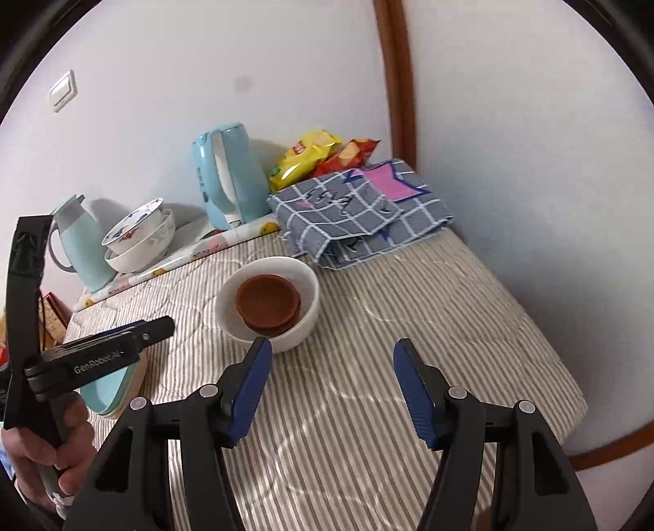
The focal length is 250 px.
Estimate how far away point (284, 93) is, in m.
0.448
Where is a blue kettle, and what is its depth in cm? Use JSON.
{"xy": [232, 179], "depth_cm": 40.6}
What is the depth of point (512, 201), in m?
0.346
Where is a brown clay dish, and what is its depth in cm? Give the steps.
Position in the image: (269, 301)
Endpoints: (243, 319), (294, 287)
Size in the image = √((294 - 243)² + (319 - 287)²) = 60 px
Physical size ≈ 6.9 cm
Depth = focal length · physical size / size in the image = 250 · 6.9 / 60 = 28.8 cm
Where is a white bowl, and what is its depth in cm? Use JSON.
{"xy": [296, 271], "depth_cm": 30.2}
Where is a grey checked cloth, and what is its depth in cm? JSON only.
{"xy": [343, 218], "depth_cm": 38.8}
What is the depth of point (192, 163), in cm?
48.2
